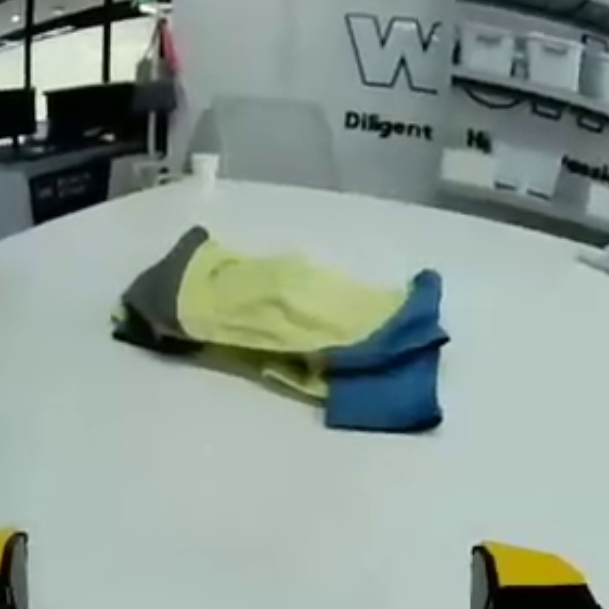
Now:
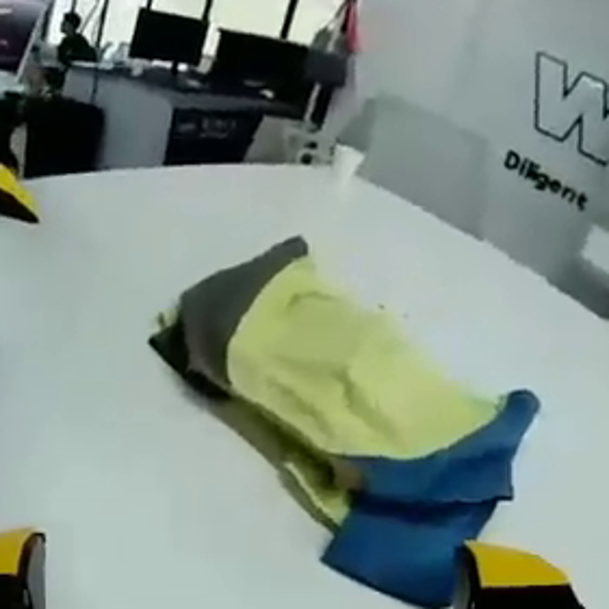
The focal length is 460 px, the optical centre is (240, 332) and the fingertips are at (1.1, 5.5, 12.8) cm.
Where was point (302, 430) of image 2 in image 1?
[265, 347]
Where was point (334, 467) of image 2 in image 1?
[304, 358]
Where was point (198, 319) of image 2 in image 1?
[145, 305]
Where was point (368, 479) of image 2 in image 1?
[333, 358]
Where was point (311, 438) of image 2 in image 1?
[276, 349]
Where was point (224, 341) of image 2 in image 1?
[173, 314]
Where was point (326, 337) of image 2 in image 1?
[250, 283]
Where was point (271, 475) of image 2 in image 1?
[254, 387]
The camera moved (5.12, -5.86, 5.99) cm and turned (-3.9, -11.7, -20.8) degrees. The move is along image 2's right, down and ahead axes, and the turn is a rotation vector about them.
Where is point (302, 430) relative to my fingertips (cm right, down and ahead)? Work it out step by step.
In image 1: (265, 347)
Lens distortion: small
Without the rotation = (265, 347) rotated by (3.9, 11.7, 20.8) degrees = (358, 342)
Parallax in y = 342 - 430 = -88 px
Pixels from centre = 342 - 332 = 10 px
Depth = (focal length * move down - pixels from centre * move ahead) / parallax = (460 * (-5.86) - 10 * 5.99) / (-88) = (-2695.6 - 59.9) / (-88) = -2755.5 / (-88) = 31.3 cm
Right of the camera = (x - centre x) * depth / focal length = (302 - 240) * 31.3 / 460 = 4.2 cm
Down from the camera = (y - centre y) * depth / focal length = (430 - 332) * 31.3 / 460 = 6.7 cm
From the fingertips = (right, down, depth) - fingertips = (4.2, 6.7, 31.3) - (1.1, 5.5, 12.8) = (3.1, 1.2, 18.5) cm
Between the fingers? no
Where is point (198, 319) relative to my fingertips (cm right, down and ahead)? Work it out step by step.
In image 1: (145, 305)
Lens distortion: small
Without the rotation = (145, 305) rotated by (3.9, 11.7, 20.8) degrees = (259, 260)
Parallax in x = 259 - 198 = 61 px
Pixels from centre = 259 - 240 = 19 px
Depth = (focal length * move right - pixels from centre * move ahead) / parallax = (460 * 5.12 - 19 * 5.99) / 61 = (2355.2 - 113.81) / 61 = 2241.39 / 61 = 36.7 cm
Right of the camera = (x - centre x) * depth / focal length = (198 - 240) * 36.7 / 460 = -3.4 cm
Down from the camera = (y - centre y) * depth / focal length = (319 - 332) * 36.7 / 460 = -1.0 cm
From the fingertips = (right, down, depth) - fingertips = (-3.4, -1.0, 36.7) - (1.1, 5.5, 12.8) = (-4.5, -6.5, 23.9) cm
Between the fingers? no
